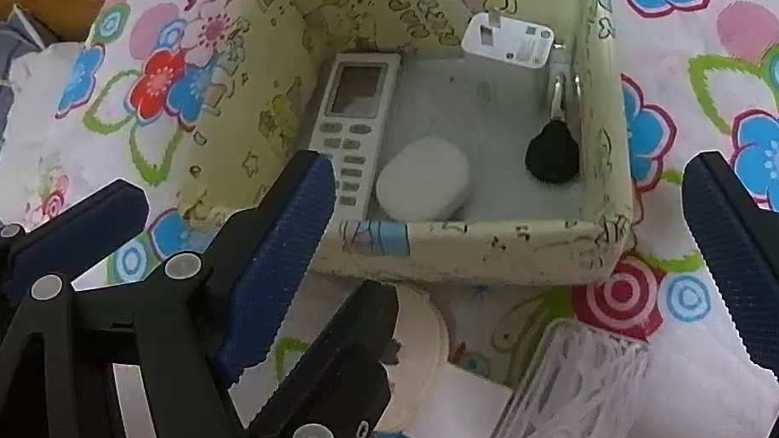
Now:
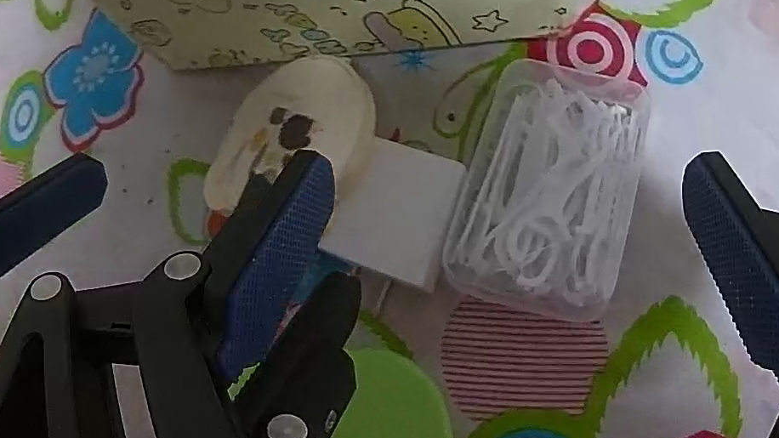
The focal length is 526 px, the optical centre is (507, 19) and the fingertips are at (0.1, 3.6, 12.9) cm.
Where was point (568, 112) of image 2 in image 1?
[594, 352]
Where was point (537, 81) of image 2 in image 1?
[575, 320]
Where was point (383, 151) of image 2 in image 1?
[452, 374]
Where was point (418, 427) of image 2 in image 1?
out of view
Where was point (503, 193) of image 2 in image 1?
[538, 405]
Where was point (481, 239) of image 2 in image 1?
out of view
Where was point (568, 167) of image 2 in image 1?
[587, 396]
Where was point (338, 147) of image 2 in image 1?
[418, 375]
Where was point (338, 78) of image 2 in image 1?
[420, 317]
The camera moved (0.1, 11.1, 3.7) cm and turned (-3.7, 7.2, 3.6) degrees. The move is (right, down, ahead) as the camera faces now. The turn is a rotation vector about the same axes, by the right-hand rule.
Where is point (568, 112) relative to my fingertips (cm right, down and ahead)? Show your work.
Same point in image 1: (594, 352)
Lens distortion: too large to triangulate
Depth ≈ 19.2 cm
Right of the camera = (x − centre x) × depth ÷ focal length = (568 − 507) × 19.2 ÷ 526 = 2.2 cm
Down from the camera = (y − centre y) × depth ÷ focal length = (112 − 19) × 19.2 ÷ 526 = 3.4 cm
From the fingertips = (right, down, depth) − fingertips = (2.2, 3.4, 19.2) − (0.1, 3.6, 12.9) = (2.1, -0.2, 6.3) cm
Between the fingers? no
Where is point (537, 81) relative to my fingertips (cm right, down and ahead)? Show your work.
Same point in image 1: (575, 320)
Lens distortion: too large to triangulate
Depth ≈ 20.7 cm
Right of the camera = (x − centre x) × depth ÷ focal length = (537 − 507) × 20.7 ÷ 526 = 1.2 cm
Down from the camera = (y − centre y) × depth ÷ focal length = (81 − 19) × 20.7 ÷ 526 = 2.4 cm
From the fingertips = (right, down, depth) − fingertips = (1.2, 2.4, 20.7) − (0.1, 3.6, 12.9) = (1.1, -1.2, 7.8) cm
Between the fingers? no
